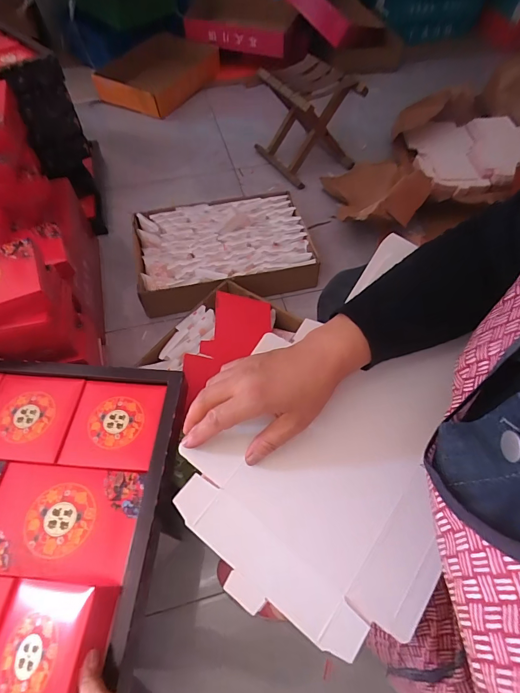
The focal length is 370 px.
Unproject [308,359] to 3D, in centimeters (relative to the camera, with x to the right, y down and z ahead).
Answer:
(4.1, 1.1, 31.4)

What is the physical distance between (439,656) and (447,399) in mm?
213

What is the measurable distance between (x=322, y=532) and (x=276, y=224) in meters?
0.875

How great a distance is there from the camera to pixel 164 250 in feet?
3.235

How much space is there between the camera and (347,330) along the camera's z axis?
0.323 metres

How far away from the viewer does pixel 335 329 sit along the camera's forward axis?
13.07 inches

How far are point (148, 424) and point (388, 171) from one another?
116.0 centimetres

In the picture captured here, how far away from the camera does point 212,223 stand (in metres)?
1.026

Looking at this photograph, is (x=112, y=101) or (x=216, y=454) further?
(x=112, y=101)

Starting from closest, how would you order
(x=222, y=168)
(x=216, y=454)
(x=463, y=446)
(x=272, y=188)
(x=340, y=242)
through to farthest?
(x=463, y=446) < (x=216, y=454) < (x=340, y=242) < (x=272, y=188) < (x=222, y=168)

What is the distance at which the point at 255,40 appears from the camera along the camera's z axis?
1514 mm

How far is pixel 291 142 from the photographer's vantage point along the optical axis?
1.346m

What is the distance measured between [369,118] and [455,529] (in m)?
1.497

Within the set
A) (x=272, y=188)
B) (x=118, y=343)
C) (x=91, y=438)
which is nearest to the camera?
(x=91, y=438)

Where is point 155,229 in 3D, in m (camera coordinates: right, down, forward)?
(-0.288, -0.321, 1.017)

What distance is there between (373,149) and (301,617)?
4.921 ft

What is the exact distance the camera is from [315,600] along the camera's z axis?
0.290 m

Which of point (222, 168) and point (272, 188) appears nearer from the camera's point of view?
point (272, 188)

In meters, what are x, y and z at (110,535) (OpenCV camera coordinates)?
(-0.186, 0.235, 0.459)

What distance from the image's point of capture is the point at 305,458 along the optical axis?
0.342 meters

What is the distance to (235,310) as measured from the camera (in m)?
0.848

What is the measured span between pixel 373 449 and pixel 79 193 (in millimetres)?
1118

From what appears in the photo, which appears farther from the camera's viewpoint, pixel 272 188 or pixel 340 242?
pixel 272 188
